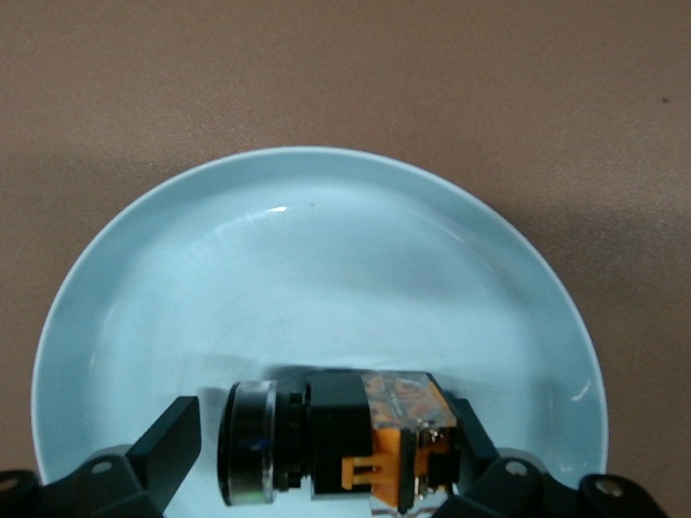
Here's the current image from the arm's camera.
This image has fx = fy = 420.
Operator: Move the jaws to point at the light blue plate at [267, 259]: how far each way, in centimeters? A rough figure will do.
Robot: 2 cm left and 7 cm up
